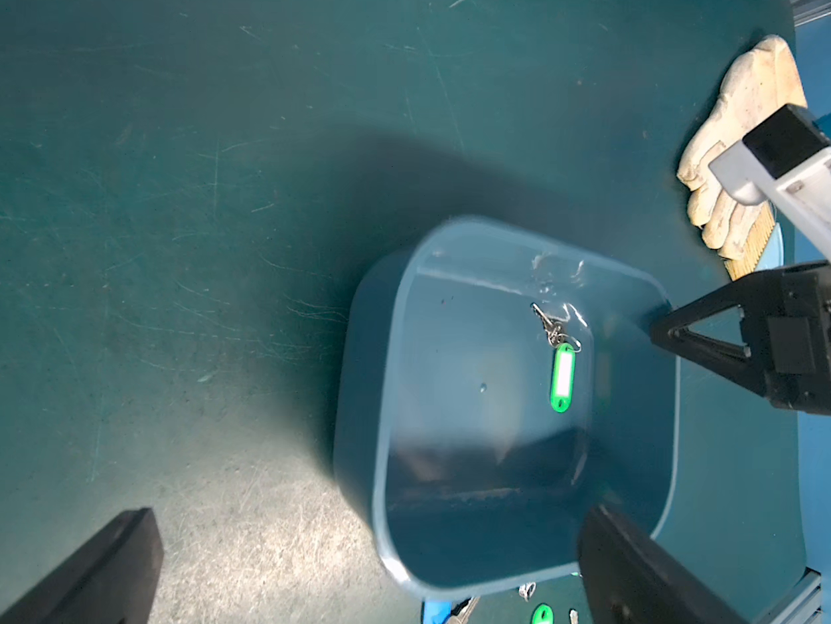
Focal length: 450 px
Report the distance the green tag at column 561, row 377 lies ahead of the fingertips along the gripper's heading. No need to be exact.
roughly 20 cm
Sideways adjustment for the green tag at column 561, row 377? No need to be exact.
14 cm to the right
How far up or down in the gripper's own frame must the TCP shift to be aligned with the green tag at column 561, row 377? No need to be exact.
14 cm down
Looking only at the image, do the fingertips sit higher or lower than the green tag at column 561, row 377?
lower
